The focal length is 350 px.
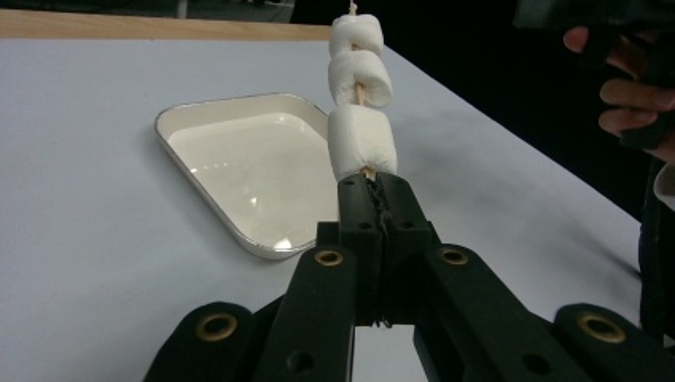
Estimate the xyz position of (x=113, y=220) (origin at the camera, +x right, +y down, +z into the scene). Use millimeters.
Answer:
(-129, 17, 197)

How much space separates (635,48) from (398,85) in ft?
0.95

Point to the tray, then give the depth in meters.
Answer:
(191, 183), 0.224 meters

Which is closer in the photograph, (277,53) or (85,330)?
(85,330)

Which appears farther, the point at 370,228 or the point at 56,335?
the point at 56,335

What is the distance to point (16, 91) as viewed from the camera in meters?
0.24

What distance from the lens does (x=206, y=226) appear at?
21.6cm

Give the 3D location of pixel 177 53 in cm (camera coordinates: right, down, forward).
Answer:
(-16.4, -14.1, 35.1)

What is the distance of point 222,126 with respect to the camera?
0.949 feet

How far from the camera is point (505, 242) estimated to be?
1.042ft

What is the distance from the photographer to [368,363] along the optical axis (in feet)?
0.62

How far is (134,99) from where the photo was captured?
27.9cm

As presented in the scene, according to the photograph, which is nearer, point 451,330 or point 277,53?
point 451,330

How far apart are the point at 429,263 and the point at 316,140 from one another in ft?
0.86

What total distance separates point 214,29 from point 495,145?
41.4cm

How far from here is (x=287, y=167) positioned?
28.2 cm

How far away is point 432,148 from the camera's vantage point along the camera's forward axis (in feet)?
1.31

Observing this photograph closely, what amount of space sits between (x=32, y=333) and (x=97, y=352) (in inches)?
1.08

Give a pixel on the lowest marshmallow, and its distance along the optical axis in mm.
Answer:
[362,139], 119 mm
